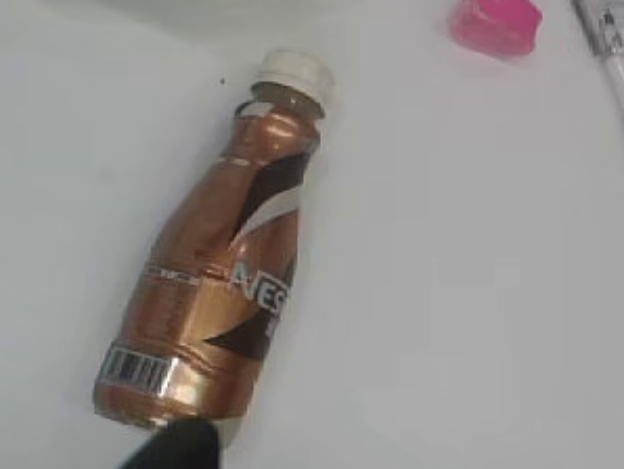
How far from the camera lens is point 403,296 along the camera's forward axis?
1.532ft

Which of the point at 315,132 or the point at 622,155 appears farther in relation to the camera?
the point at 622,155

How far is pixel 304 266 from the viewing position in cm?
46.4

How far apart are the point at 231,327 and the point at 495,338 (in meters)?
0.134

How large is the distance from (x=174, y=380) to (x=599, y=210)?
220mm

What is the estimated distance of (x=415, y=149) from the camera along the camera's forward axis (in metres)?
0.479

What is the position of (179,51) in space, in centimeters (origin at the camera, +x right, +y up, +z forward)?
(-5.9, 8.3, 47.4)

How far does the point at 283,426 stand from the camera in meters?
0.451

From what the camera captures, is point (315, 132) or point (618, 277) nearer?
point (315, 132)

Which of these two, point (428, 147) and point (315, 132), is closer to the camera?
point (315, 132)

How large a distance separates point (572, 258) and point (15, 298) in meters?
0.248

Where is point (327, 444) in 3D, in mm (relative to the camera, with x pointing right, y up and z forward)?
(7, -92, 452)

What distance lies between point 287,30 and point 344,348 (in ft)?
0.491

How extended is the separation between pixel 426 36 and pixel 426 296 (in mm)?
125

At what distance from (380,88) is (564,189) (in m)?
0.101

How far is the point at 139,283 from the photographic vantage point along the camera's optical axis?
1.375 feet

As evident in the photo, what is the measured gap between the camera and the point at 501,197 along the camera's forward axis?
48.0cm

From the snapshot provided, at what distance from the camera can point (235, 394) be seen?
403 mm

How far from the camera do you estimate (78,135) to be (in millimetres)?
463

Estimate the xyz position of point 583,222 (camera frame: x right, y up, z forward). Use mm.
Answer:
(130, 5, 483)

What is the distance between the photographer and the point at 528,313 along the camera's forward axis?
0.472 metres
